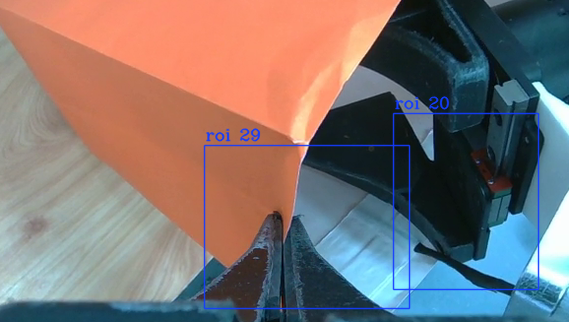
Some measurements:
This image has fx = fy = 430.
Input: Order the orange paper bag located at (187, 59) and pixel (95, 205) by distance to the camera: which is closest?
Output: orange paper bag located at (187, 59)
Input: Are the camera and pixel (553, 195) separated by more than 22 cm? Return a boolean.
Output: false
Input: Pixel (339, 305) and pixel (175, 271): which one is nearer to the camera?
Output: pixel (339, 305)
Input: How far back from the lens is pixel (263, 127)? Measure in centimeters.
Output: 11.9
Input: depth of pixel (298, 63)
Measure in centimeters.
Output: 12.4
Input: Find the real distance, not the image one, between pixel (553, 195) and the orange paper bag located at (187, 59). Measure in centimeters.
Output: 12.5
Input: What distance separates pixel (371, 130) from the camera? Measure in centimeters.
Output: 23.0
